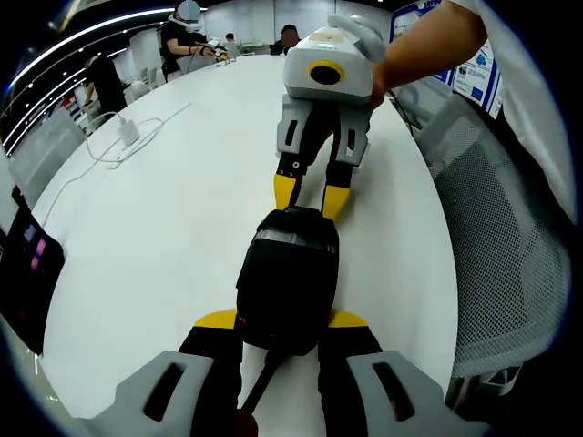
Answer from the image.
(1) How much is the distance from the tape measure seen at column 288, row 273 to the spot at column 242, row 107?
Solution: approx 420 mm
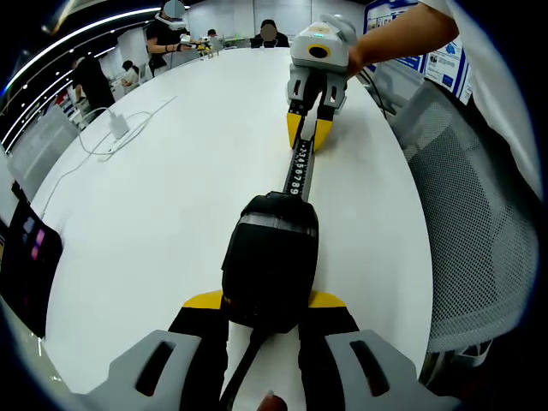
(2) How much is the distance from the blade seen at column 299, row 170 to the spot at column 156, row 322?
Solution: approx 226 mm
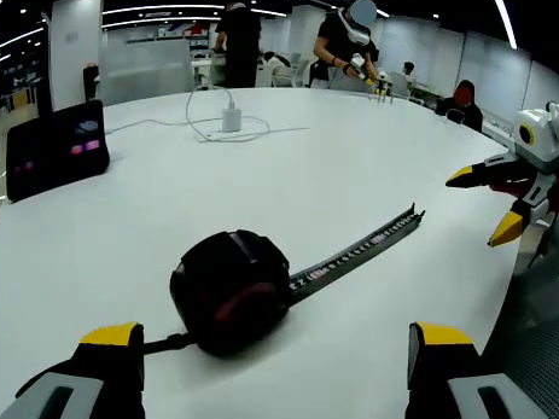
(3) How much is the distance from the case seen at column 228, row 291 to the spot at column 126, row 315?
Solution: approx 130 mm
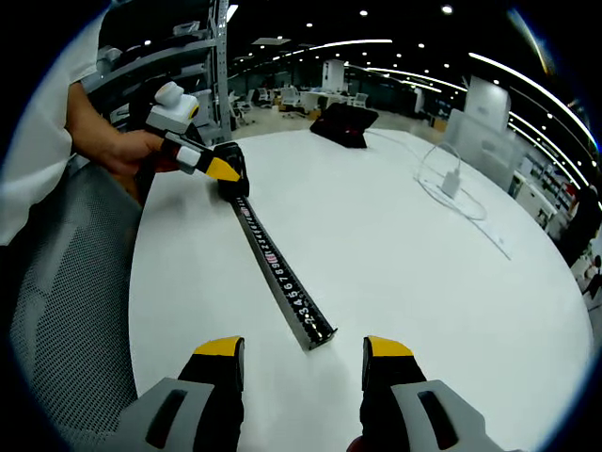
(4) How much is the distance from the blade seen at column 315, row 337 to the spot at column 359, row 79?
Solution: approx 6159 mm
